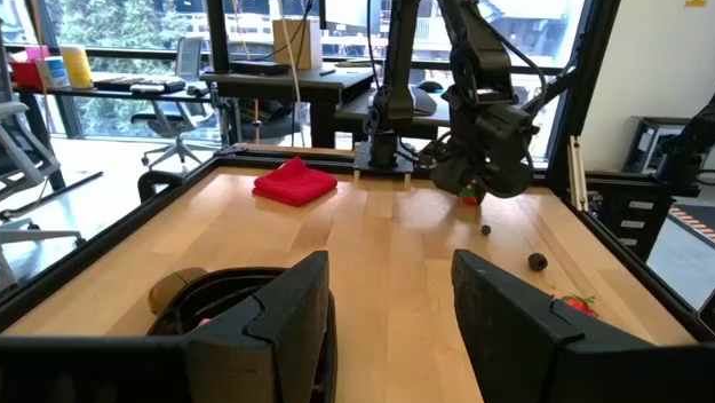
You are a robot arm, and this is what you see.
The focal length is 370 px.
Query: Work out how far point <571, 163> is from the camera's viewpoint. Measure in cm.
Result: Somewhere near 69.7 centimetres.
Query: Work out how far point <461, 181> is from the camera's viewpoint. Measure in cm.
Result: Somewhere near 58.8 centimetres.
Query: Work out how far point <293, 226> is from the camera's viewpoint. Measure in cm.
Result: Somewhere near 59.0 centimetres.
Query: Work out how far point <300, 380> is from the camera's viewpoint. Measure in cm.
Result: Somewhere near 7.1 centimetres.
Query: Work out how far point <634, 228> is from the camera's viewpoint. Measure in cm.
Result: Somewhere near 77.7 centimetres.
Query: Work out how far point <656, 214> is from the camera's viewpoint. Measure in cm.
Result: Somewhere near 75.9 centimetres.
